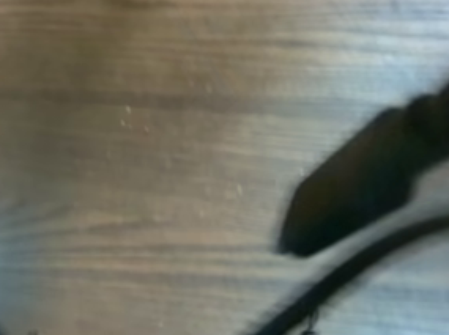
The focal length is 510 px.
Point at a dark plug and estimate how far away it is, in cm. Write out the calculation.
Location: (358, 187)
Endpoints: (283, 252), (437, 120)
Size in pixels = √((437 − 283)² + (252 − 120)²) = 203 px
Actual size ≈ 11.8 cm
Distance = focal length × actual size / size in pixels = 510 × 11.8 / 203 = 29.6 cm
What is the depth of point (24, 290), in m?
0.454
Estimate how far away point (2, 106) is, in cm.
42.2
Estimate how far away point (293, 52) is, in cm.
29.9
